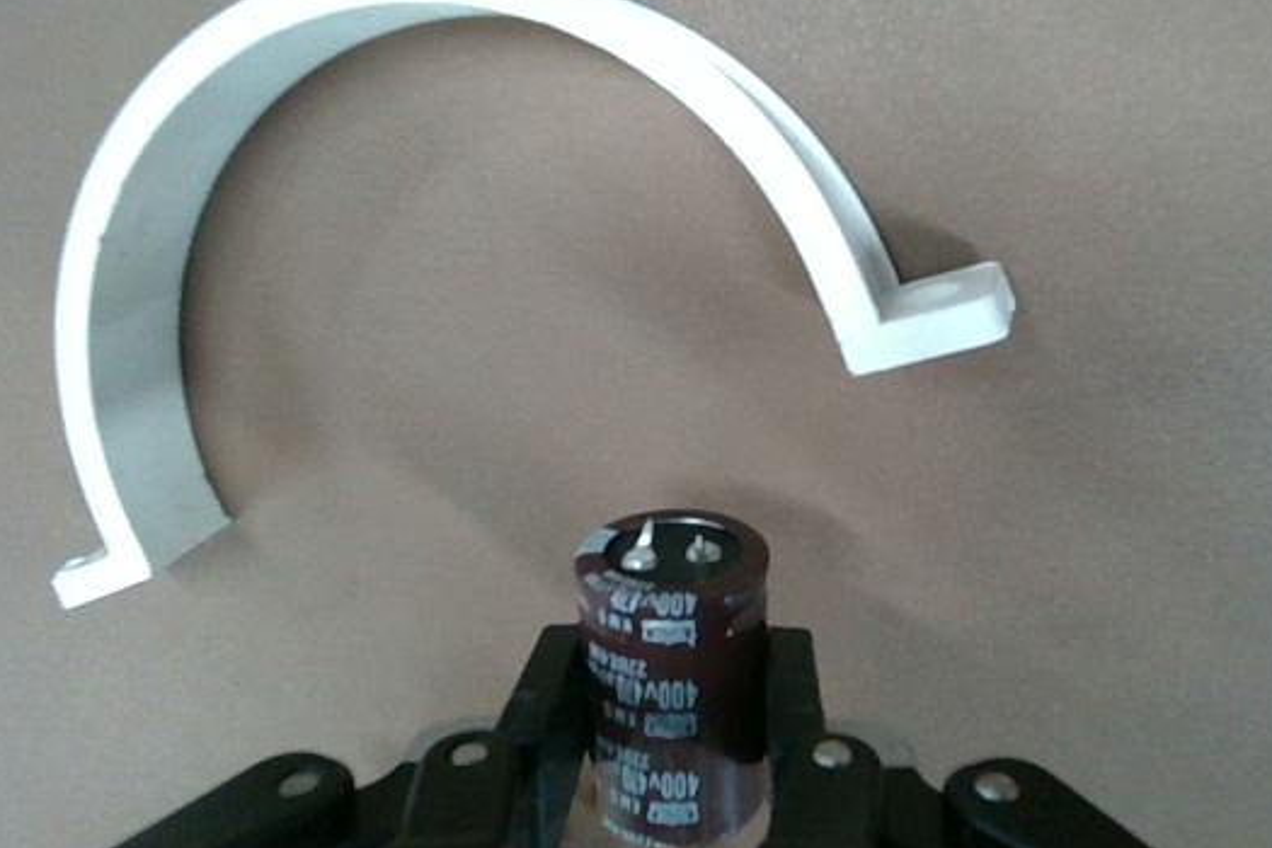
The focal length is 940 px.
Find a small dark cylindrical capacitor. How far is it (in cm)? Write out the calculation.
Pixel: (672, 580)
Edge pixels: (589, 679), (764, 679)
Size in the image = 764 - 589 = 175 px
Actual size: about 2.7 cm
Depth = focal length * actual size / size in the image = 940 * 2.7 / 175 = 14.5 cm
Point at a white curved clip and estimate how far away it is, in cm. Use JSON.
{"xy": [161, 156], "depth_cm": 17.1}
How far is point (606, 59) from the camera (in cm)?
16.9
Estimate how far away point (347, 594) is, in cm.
21.2
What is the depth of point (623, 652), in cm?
13.8
